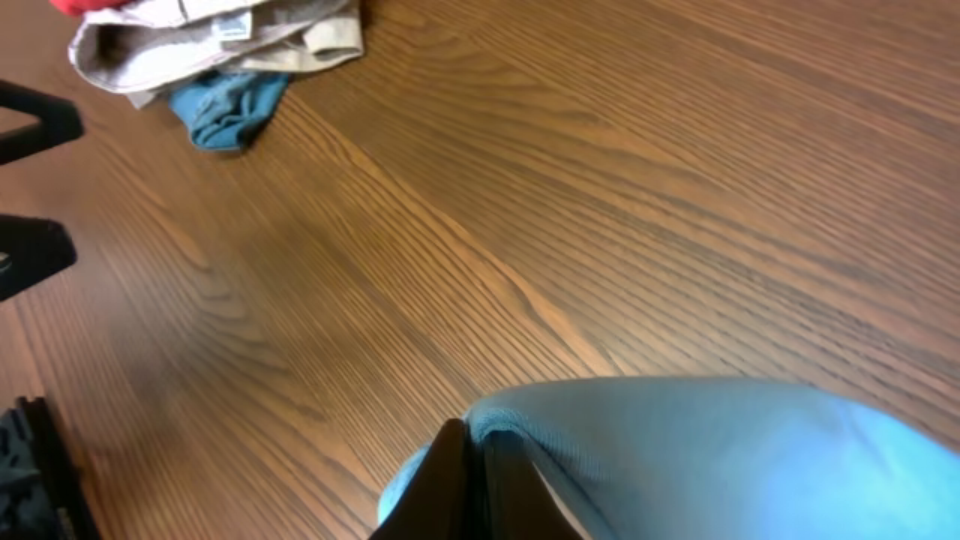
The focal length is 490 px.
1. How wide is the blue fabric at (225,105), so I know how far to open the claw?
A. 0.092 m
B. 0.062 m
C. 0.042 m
A
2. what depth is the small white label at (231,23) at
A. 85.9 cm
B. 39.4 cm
B
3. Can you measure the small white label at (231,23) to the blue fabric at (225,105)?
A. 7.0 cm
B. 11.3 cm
A
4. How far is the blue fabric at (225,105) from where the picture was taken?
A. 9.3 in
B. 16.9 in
B
